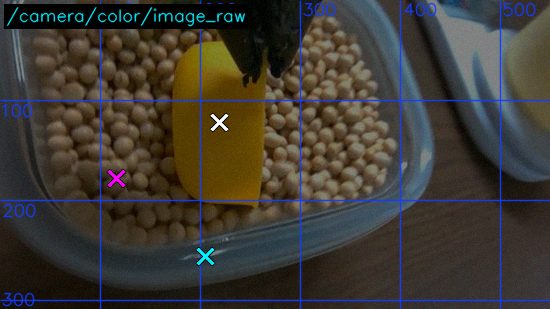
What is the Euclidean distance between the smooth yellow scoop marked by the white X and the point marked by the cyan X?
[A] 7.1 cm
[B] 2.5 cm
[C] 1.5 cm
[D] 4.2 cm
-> D
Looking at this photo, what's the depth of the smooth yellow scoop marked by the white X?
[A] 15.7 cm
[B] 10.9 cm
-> B
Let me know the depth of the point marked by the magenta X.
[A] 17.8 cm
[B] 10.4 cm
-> B
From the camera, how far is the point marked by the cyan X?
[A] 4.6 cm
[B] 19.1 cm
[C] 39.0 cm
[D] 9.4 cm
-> D
